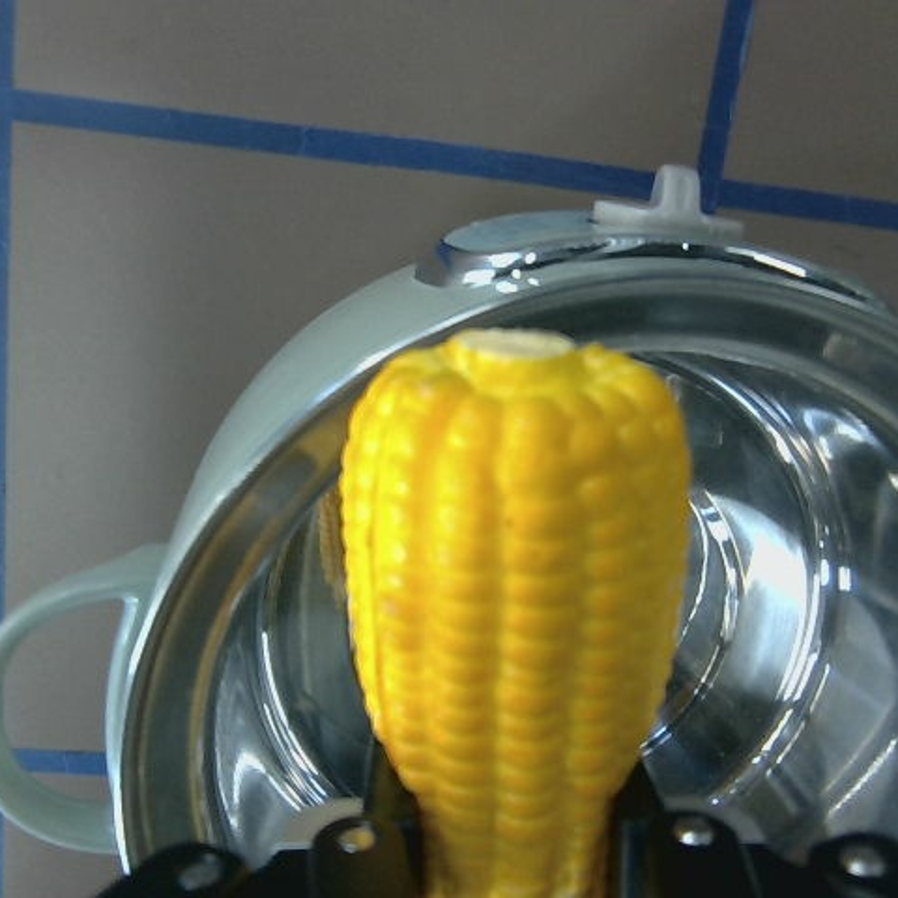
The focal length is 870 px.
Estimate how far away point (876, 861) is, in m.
0.10
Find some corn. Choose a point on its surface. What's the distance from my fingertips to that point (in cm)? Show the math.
Where the fingertips would meet: pixel (496, 762), depth ≈ 16.0 cm
Corn: pixel (519, 459), depth ≈ 10.4 cm
Forward = object depth - fingertip depth = 10.4 - 16.0 = -5.6 cm
Right of the fingertips ≈ -0.1 cm
Down from the fingertips ≈ -5.7 cm
Straight-line distance = √(forward² + right² + down²) = √((-5.6)² + (-0.1)² + (-5.7)²) = 8.0 cm
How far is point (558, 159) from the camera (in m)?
0.30
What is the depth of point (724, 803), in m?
0.30
